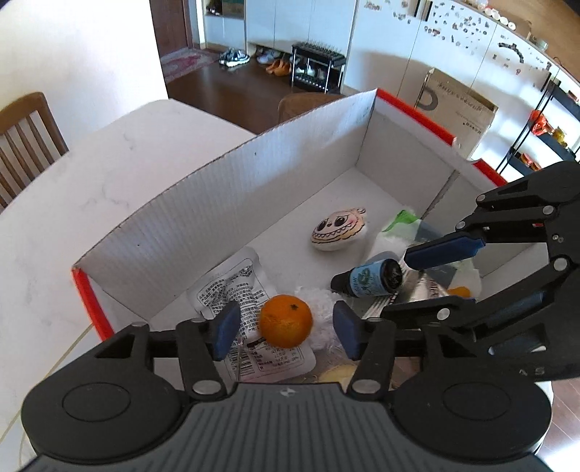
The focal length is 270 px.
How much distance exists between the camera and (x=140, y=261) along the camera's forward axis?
15.4 cm

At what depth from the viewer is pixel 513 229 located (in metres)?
0.110

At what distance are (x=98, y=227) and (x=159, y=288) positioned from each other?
0.460 ft

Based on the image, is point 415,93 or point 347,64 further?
point 347,64

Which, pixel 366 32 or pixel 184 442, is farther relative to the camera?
pixel 366 32

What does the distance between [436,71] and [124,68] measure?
1.568 m

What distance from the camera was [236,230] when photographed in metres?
0.217

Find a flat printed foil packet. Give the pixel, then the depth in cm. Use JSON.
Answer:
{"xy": [232, 287], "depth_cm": 20.5}

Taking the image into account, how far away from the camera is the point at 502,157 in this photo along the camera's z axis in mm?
1232

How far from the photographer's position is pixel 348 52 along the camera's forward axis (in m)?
1.487

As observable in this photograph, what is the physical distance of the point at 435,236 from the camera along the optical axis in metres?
0.199

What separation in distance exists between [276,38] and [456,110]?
4.875ft

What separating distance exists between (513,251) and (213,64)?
8.611ft

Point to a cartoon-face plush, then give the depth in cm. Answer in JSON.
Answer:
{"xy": [339, 231], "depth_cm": 21.6}

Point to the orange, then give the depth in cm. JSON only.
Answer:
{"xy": [286, 321], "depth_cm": 16.4}

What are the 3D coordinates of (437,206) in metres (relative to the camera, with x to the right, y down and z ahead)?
(0.151, -0.036, 0.243)

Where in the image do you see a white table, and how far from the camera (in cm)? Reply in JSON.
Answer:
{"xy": [91, 189], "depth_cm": 27.7}

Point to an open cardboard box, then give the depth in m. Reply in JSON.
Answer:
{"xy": [225, 203], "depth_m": 0.185}

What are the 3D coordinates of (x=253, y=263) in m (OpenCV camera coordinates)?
(-0.028, 0.018, 0.222)

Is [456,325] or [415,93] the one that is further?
[415,93]

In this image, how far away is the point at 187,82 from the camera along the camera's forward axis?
1849 millimetres

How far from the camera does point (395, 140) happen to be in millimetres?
239
